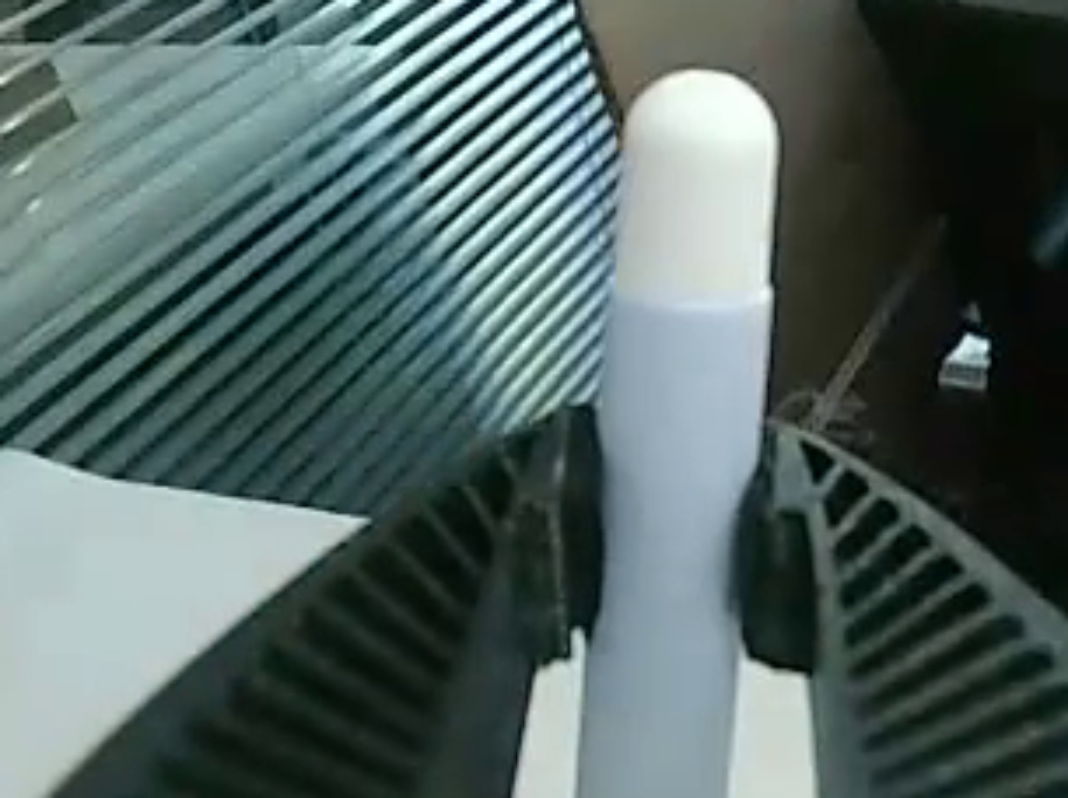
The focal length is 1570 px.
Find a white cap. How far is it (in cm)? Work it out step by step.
Pixel: (695, 225)
Endpoints: (696, 71), (696, 302)
Size in pixels = 302 - 71 = 231 px
Real size ≈ 2.0 cm
Depth = focal length · real size / size in pixels = 1570 · 2.0 / 231 = 13.6 cm
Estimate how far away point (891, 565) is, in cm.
11.6
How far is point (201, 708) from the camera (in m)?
0.094
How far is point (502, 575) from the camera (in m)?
0.114
